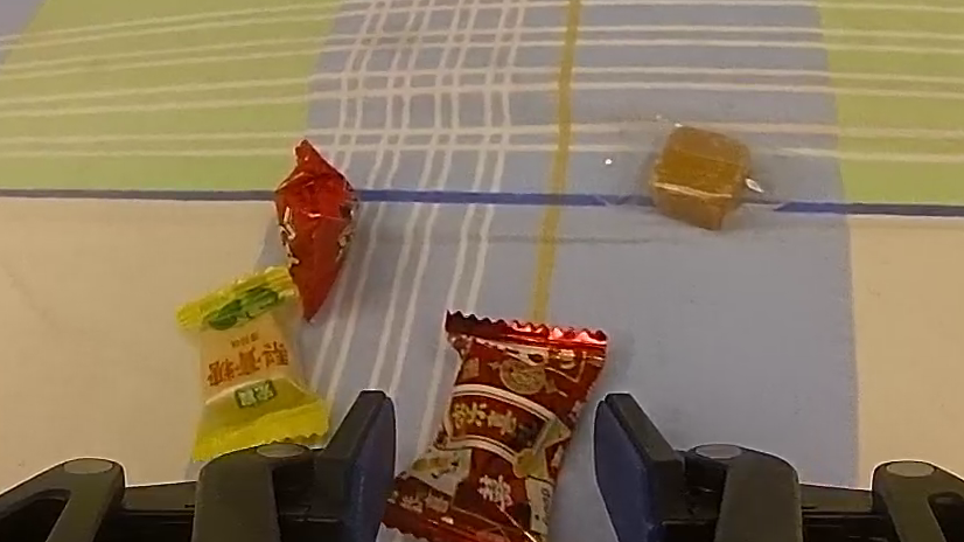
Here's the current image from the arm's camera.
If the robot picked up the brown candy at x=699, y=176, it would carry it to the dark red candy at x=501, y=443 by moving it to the left in the frame.
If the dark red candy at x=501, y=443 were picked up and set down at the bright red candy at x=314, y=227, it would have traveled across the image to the left.
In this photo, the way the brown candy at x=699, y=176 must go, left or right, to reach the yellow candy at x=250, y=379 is left.
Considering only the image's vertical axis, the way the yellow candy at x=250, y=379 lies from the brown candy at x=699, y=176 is down.
